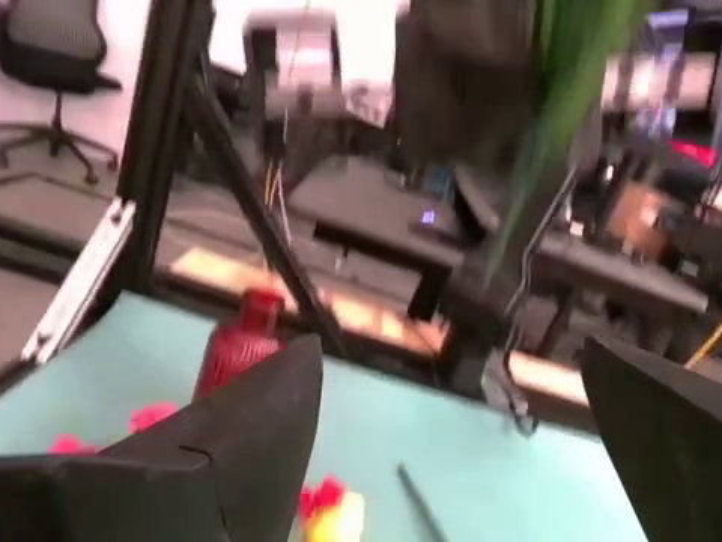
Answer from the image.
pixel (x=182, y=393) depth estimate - 43 cm
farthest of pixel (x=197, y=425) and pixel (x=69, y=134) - Pixel (x=69, y=134)
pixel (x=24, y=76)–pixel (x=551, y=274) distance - 318 cm
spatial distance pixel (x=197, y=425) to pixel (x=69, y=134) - 363 cm
